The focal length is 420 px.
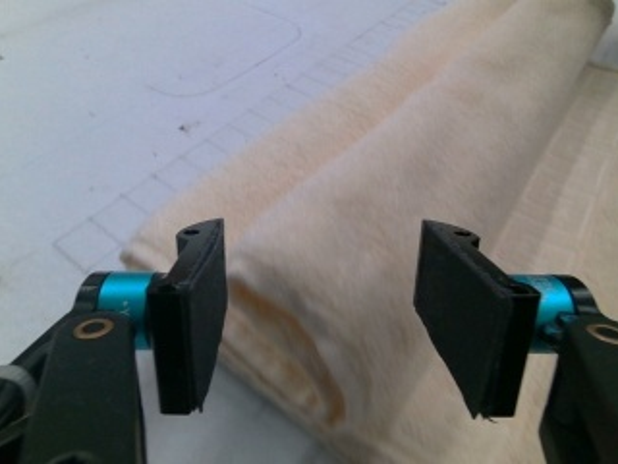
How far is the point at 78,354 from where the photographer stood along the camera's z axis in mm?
60

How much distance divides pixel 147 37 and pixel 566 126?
303mm

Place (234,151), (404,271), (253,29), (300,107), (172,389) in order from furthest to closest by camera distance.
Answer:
(253,29)
(300,107)
(234,151)
(404,271)
(172,389)

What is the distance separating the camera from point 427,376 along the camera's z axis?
0.528 ft

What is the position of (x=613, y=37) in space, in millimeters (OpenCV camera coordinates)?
(268, -172, 386)

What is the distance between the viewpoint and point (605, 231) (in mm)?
224

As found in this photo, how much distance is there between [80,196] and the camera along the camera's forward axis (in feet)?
0.658

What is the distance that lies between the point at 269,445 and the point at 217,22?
319 mm

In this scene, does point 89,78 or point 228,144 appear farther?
point 89,78

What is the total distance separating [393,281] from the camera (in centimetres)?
13.7

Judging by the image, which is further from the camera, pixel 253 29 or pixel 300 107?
pixel 253 29

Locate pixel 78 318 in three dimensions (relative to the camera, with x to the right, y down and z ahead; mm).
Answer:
(-39, 15, 68)

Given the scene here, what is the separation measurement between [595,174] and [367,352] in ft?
0.703

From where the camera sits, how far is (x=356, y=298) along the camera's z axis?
12.4 centimetres

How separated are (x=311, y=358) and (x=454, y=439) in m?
0.069

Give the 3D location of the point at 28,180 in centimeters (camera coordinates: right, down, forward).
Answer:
(-14.3, -2.6, 20.4)

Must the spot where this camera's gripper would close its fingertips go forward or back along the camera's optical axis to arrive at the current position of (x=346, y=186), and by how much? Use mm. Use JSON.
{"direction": "forward", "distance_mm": 46}

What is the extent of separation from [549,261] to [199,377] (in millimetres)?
188

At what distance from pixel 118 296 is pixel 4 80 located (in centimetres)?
26.8

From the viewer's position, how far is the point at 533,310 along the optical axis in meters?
0.073

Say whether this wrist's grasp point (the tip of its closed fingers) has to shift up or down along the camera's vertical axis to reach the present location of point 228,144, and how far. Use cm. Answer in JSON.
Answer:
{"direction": "up", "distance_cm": 5.8}

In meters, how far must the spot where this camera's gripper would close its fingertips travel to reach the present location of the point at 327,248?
0.018

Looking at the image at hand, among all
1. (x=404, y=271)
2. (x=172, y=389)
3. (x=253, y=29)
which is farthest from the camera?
(x=253, y=29)

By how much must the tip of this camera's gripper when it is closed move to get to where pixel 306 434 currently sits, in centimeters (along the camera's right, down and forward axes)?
(-0.3, 6.2, 2.9)

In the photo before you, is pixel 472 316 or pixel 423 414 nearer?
pixel 472 316

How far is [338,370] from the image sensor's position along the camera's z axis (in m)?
0.112

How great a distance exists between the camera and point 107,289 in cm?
7.7
